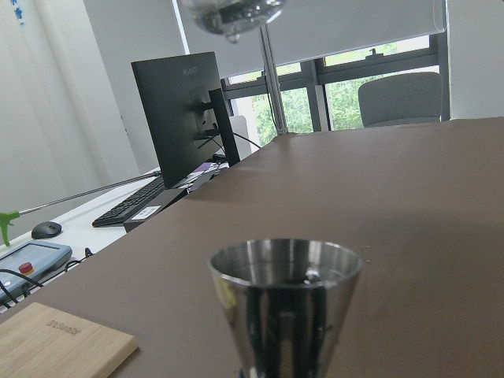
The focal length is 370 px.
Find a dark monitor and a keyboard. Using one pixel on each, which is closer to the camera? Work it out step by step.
Dark monitor: at (179, 87), depth ≈ 102.3 cm
Keyboard: at (134, 204), depth ≈ 122.3 cm
Comparison: 102.3 < 122.3
Answer: dark monitor
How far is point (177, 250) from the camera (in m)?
0.674
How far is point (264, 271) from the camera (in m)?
0.128
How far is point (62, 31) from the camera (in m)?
2.215
